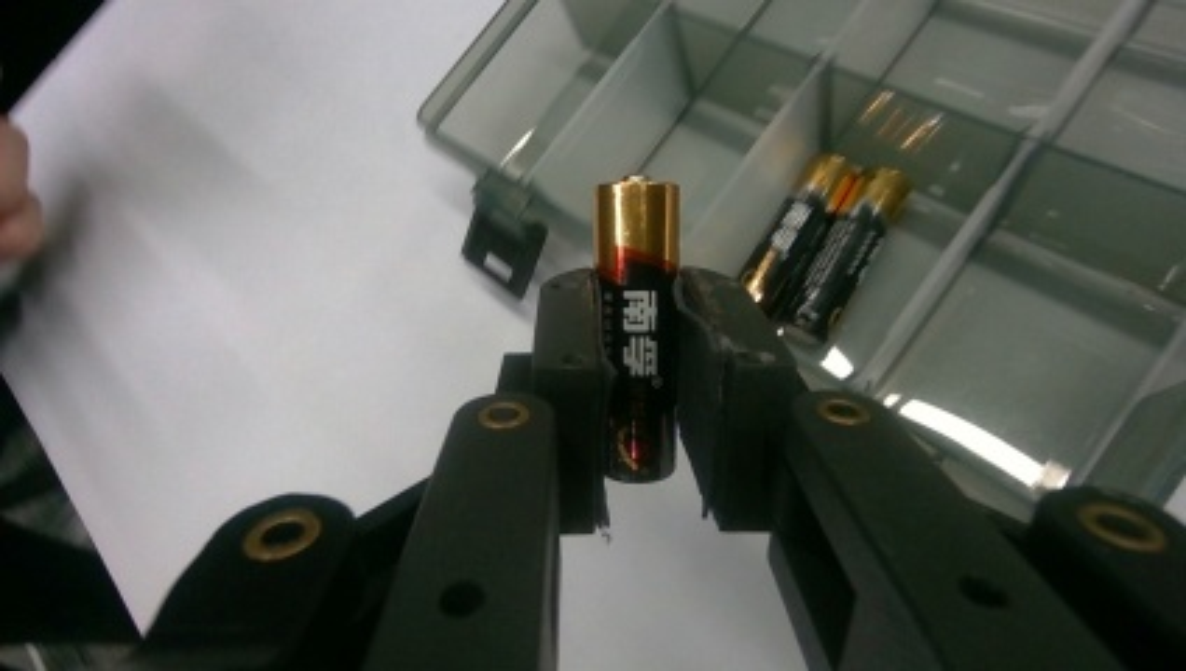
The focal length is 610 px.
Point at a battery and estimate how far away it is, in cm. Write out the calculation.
Pixel: (636, 216)
Edges: (636, 177), (636, 479)
Apparent span = 479 - 177 = 302 px
True span: about 4.6 cm
Depth = focal length * true span / apparent span = 610 * 4.6 / 302 = 9.3 cm
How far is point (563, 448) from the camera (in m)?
0.08
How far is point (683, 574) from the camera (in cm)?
15.9
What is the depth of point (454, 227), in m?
0.22
